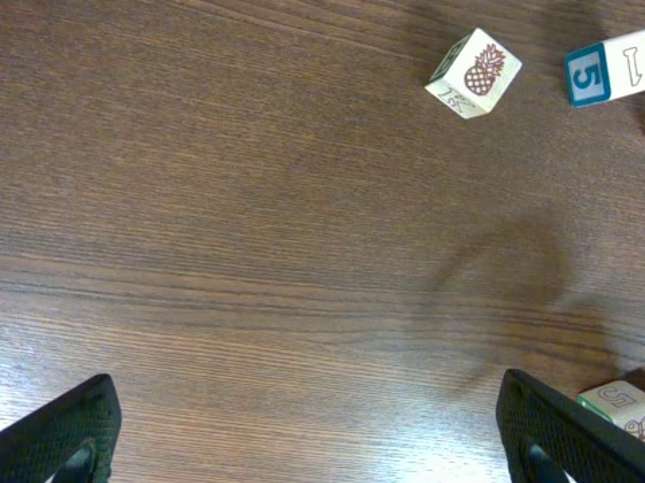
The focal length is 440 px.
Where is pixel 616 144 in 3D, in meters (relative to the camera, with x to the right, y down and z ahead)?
(0.177, -0.059, 0.265)

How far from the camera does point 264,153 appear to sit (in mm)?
242

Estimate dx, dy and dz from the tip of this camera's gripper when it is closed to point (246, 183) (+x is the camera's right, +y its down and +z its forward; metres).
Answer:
(-0.039, -0.067, 0.147)

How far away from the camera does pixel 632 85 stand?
0.230 meters

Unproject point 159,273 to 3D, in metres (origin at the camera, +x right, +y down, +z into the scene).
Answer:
(-0.092, 0.018, 0.243)

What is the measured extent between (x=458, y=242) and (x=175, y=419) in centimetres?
19.9

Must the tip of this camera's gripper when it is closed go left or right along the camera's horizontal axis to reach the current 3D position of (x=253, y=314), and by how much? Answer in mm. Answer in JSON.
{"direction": "left", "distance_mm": 37}

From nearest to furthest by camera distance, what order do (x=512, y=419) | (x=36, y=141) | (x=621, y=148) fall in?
(x=512, y=419)
(x=36, y=141)
(x=621, y=148)

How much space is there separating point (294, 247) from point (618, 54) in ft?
0.645

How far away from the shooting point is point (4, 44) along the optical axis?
218 millimetres

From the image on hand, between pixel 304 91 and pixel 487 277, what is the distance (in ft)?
0.505

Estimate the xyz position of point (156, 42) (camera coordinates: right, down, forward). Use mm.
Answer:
(-88, -105, 227)

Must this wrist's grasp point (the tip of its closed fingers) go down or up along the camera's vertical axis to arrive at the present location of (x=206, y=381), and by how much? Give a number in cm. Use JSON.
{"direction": "down", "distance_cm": 4.9}

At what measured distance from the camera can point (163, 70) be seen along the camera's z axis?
0.753 ft

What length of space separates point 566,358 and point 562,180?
114mm

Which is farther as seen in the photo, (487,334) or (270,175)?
(487,334)

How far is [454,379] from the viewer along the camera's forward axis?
274 mm

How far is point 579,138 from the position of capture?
0.861 feet

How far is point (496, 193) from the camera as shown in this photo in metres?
0.261

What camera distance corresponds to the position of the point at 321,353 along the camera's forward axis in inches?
10.30

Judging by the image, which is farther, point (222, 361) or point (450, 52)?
point (222, 361)

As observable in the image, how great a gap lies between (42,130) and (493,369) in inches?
11.68

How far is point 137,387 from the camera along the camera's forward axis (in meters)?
0.251

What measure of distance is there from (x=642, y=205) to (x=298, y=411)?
0.248m

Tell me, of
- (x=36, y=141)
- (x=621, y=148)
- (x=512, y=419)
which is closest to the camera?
(x=512, y=419)

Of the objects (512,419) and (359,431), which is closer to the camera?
(512,419)

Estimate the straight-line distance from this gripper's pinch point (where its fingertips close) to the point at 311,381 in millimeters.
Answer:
176
